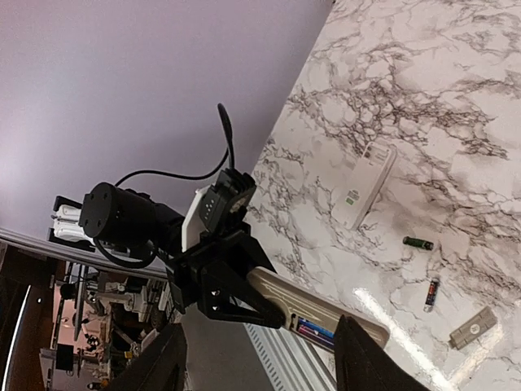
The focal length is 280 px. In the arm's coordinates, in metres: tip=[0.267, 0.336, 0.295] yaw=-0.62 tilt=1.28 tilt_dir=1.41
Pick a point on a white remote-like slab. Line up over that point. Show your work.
White remote-like slab: pixel (371, 170)
Where the gripper would land: (467, 316)
Gap right in the image ≈ -0.075 m
Gap up in the image ≈ 0.234 m
Image right, in the arm's axes = (cos(yaw), sin(yaw)) = (cos(-0.62), sin(-0.62)) = (0.814, -0.581)
Image up, in the arm's axes = (-sin(yaw), cos(yaw)) = (0.581, 0.814)
Move = gap right · image right + gap up · image up = -0.075 · (0.814, -0.581) + 0.234 · (0.581, 0.814) = (0.075, 0.234) m
Target = tip + move = (0.267, 0.336) + (0.075, 0.234) = (0.342, 0.570) m
Length of the move = √(0.075² + 0.234²) = 0.246 m
Lined up before the move (within 0.02 m)? 0.246 ≥ 0.02, so no
